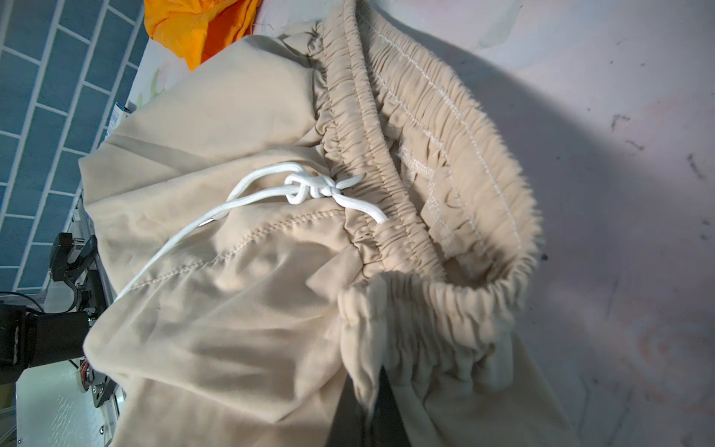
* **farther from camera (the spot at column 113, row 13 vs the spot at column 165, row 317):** the spot at column 113, row 13
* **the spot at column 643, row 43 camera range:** 0.110 meters
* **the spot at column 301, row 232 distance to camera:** 0.151 meters
